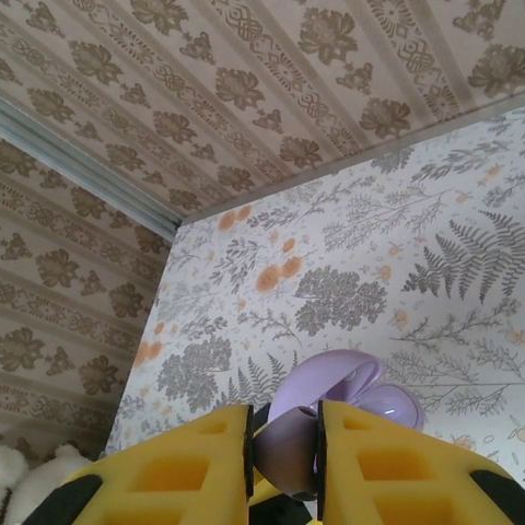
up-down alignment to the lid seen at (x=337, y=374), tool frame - down 0.9 inches
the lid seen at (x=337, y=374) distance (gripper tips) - 2.1 inches
